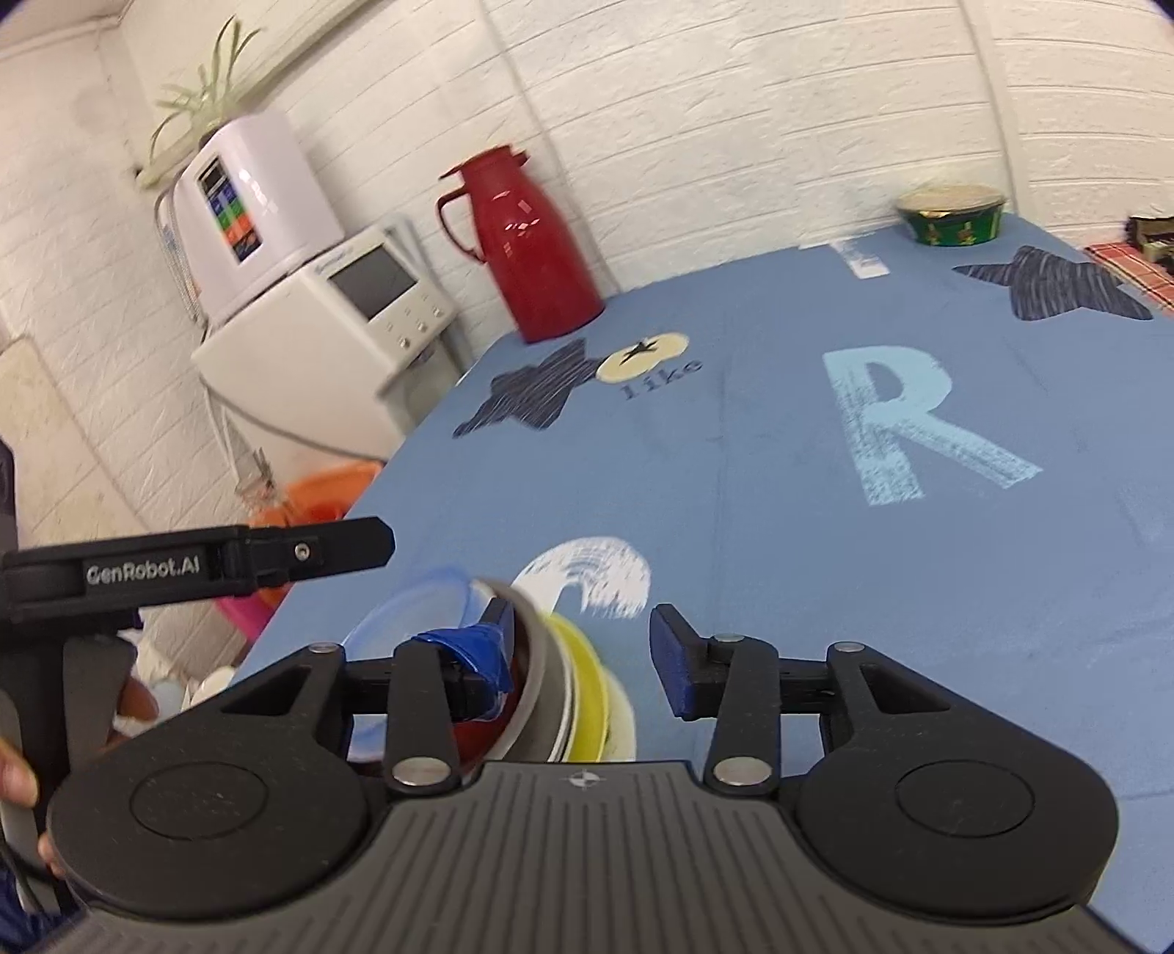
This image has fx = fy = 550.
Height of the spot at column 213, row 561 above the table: 18.0 cm
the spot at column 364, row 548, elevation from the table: 14.8 cm
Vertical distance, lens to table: 22.5 cm
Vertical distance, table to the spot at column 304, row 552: 16.3 cm
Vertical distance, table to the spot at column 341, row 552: 15.3 cm
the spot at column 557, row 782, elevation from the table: 17.2 cm
